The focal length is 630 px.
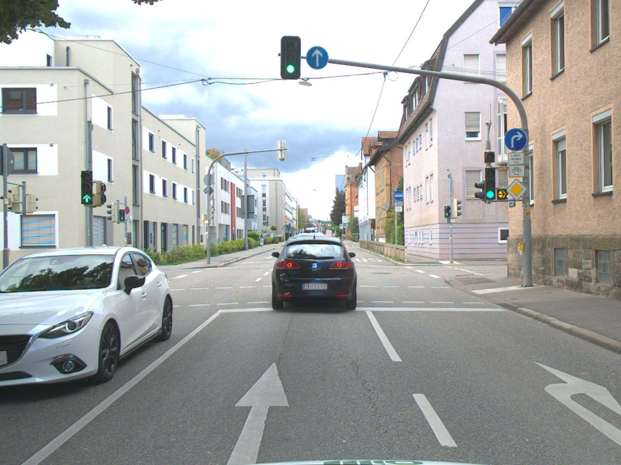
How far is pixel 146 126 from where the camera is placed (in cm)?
4412

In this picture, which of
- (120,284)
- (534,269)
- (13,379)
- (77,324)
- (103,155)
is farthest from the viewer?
(103,155)

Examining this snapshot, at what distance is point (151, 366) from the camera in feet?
25.1

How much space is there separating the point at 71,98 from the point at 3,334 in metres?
27.9

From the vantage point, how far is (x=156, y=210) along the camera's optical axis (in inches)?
1820

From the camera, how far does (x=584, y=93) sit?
1374 cm

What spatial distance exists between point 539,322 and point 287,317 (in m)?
4.46

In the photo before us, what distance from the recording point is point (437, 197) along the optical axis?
105 ft

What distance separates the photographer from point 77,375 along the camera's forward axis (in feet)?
22.7

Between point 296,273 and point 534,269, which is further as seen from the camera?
point 534,269

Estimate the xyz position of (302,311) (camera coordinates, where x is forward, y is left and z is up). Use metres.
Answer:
(12.31, 0.15, -1.47)

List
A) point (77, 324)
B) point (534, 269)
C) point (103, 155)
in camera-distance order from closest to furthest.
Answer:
point (77, 324) → point (534, 269) → point (103, 155)

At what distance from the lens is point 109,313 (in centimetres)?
704

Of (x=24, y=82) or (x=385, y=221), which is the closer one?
(x=24, y=82)

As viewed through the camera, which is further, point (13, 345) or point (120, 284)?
point (120, 284)

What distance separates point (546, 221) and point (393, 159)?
40521 mm

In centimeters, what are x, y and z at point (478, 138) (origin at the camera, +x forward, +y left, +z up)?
(3163, -860, 460)

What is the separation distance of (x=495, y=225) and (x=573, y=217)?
17.2m

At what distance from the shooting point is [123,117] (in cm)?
3909

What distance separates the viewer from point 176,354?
8.56 m

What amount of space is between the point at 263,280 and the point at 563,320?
11.7m

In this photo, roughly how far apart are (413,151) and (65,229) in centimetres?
2099

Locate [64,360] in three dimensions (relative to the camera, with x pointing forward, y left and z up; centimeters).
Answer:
(660, 253, -127)
